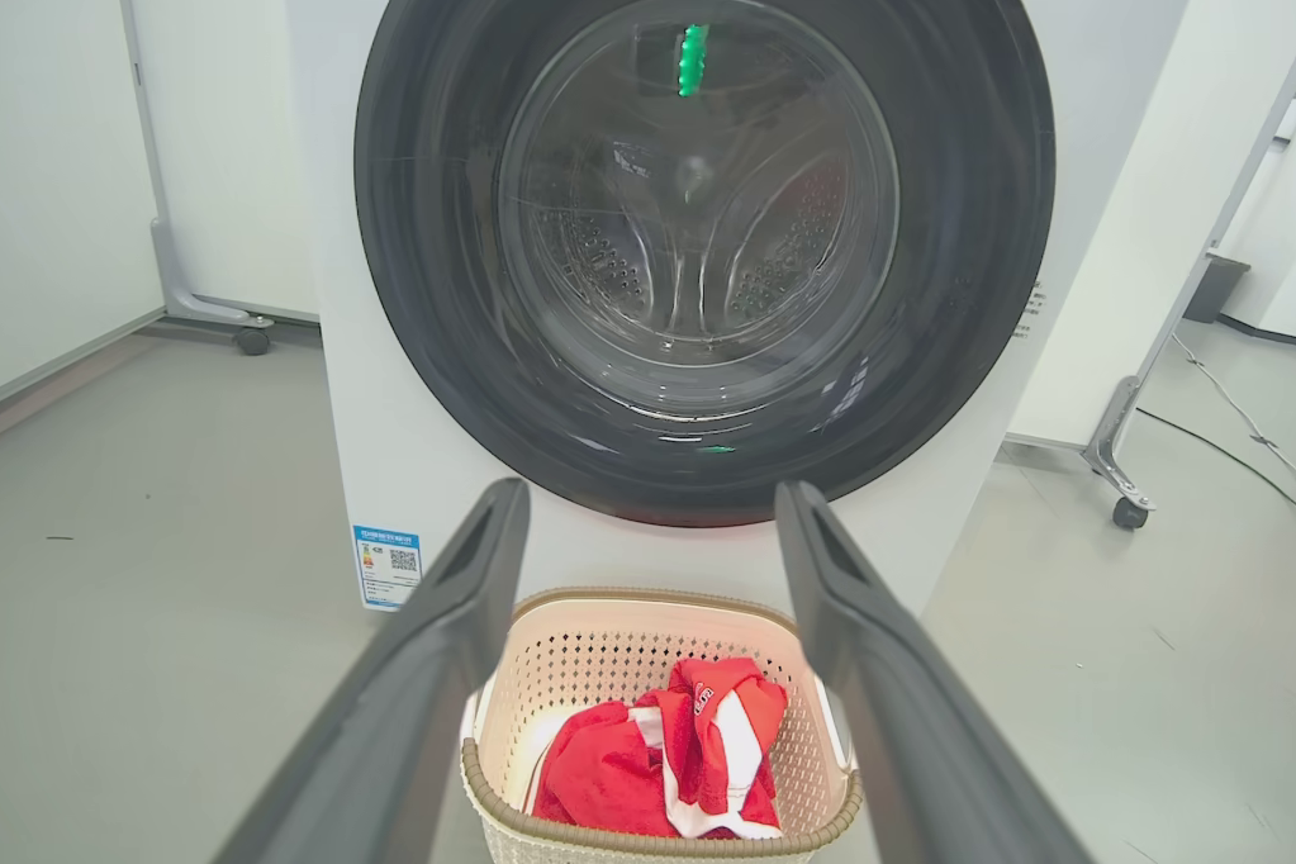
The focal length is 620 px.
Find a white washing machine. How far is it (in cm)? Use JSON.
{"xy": [710, 177], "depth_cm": 48.4}
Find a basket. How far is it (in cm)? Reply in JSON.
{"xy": [597, 644], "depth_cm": 60.0}
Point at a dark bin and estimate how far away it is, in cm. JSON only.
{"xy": [1223, 289], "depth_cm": 273.0}
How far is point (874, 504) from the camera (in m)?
0.579
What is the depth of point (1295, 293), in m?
2.586
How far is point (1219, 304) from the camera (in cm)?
277.0
